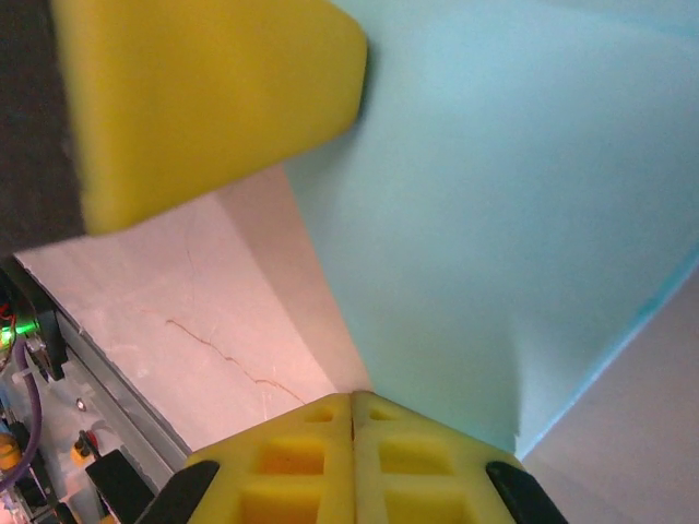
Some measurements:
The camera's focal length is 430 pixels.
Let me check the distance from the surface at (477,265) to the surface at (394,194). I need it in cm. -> 1.7 cm
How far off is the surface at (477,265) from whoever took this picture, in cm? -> 6.3 cm
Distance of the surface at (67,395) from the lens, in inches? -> 12.8 in
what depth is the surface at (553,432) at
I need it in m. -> 0.065 m
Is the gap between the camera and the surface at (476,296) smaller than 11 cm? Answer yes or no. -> yes
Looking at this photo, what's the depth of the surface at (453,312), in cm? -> 6.9 cm
